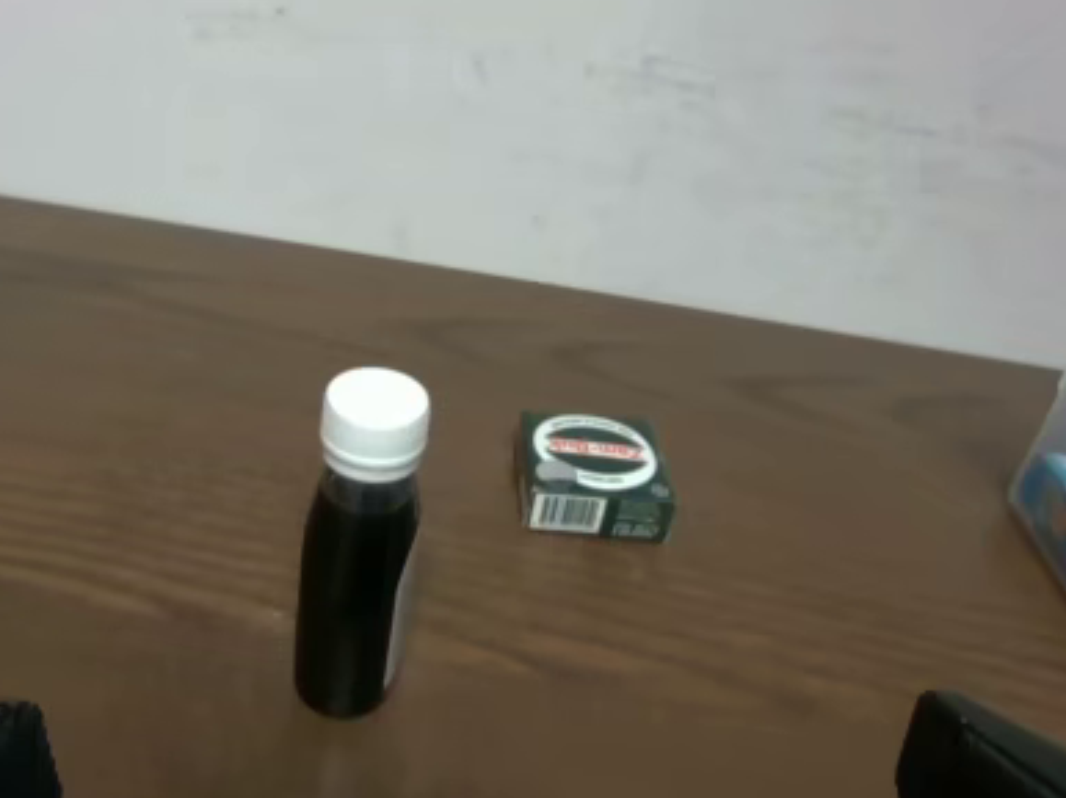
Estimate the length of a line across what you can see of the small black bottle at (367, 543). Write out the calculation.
True size ≈ 3.2 cm
Opposite edges: (306, 538), (413, 547)
Size in the image = √((413 − 306)² + (547 − 538)²) = 107 px
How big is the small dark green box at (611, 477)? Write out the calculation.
True size ≈ 6.6 cm
Opposite edges: (518, 470), (669, 482)
Size in the image = √((669 − 518)² + (482 − 470)²) = 151 px
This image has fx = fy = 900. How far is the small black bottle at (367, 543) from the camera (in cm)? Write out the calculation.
Depth = focal length × true size / size in the image = 900 × 3.2 / 107 = 26.9 cm
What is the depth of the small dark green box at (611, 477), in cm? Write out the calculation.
Depth = focal length × true size / size in the image = 900 × 6.6 / 151 = 39.3 cm
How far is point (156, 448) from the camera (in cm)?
39.9
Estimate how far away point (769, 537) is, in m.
0.41
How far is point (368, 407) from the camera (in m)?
0.25
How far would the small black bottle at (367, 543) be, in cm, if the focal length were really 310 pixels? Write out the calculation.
Depth = focal length × true size / size in the image = 310 × 3.2 / 107 = 9.3 cm
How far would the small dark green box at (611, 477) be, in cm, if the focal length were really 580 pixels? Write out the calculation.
Depth = focal length × true size / size in the image = 580 × 6.6 / 151 = 25.4 cm
